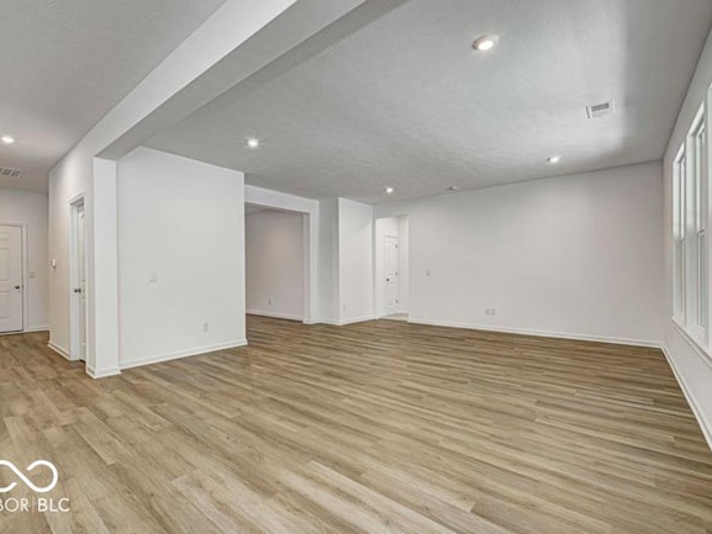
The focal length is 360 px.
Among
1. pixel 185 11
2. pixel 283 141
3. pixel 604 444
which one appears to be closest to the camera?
pixel 185 11

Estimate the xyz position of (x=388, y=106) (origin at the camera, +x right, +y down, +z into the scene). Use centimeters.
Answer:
(29, -149, 334)

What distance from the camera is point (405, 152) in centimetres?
470

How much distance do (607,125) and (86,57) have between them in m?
4.85

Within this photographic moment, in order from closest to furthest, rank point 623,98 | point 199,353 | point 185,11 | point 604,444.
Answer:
point 185,11, point 604,444, point 623,98, point 199,353

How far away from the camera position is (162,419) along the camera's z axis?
9.27ft

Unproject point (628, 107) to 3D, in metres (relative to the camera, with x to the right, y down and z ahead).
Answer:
(2.58, -1.51, 3.50)

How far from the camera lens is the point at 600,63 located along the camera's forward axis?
2.72 metres

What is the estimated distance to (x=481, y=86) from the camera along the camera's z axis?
119 inches

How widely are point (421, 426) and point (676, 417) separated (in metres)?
2.06

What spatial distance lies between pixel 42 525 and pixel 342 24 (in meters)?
2.98

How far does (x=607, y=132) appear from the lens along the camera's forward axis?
13.6 feet

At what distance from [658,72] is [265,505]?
407 cm

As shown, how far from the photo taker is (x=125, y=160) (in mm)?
4246

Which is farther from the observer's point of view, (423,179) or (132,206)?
(423,179)

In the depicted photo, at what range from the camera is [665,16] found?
88.6 inches

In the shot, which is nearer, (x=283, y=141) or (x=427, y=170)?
(x=283, y=141)

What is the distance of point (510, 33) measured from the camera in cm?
235

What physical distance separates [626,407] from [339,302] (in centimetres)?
532

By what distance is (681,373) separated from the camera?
369 centimetres

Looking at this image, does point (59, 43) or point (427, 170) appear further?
point (427, 170)

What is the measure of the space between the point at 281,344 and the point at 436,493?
409 centimetres

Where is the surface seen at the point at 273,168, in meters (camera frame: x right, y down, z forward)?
(-1.26, -1.49, 5.34)
